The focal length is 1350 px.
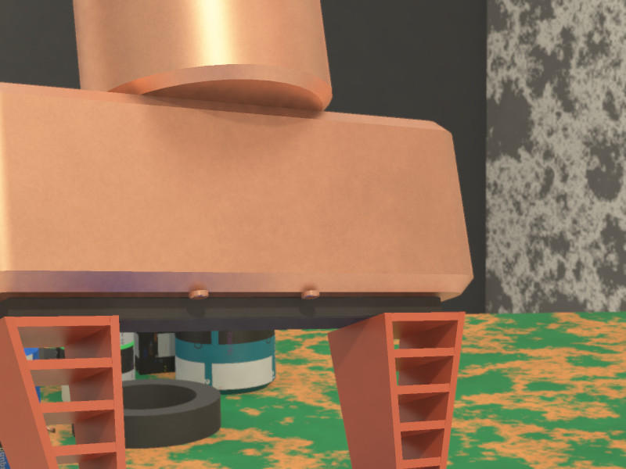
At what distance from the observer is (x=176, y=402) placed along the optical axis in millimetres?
1048

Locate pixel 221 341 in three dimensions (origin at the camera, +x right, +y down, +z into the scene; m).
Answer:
(-0.074, 0.087, 1.100)

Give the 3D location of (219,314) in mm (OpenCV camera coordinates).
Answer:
(-24, 21, 350)

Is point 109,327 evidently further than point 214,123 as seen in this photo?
No

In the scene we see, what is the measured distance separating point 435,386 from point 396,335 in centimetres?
2.8

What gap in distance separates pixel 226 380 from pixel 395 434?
2.447 ft

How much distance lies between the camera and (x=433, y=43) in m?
4.66

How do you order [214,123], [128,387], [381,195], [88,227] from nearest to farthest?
1. [88,227]
2. [214,123]
3. [381,195]
4. [128,387]

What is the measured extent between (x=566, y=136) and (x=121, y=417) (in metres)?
4.24

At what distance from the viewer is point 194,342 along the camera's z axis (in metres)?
1.11

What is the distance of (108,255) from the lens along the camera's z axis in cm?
32.6

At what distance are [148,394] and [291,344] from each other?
27.5 centimetres

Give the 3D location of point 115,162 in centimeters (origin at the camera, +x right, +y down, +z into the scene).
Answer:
(-4.9, -1.8, 33.4)

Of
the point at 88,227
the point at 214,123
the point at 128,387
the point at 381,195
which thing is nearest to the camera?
the point at 88,227

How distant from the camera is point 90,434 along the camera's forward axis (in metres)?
0.33

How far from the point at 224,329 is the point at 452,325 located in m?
0.07

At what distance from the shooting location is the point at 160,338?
1186 mm

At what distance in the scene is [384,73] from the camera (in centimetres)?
456.7

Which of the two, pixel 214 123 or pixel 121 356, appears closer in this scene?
pixel 214 123

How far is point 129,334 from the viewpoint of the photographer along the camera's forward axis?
3.586 ft

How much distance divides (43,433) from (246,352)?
796mm

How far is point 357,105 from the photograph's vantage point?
178.14 inches

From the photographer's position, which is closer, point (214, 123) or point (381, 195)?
point (214, 123)
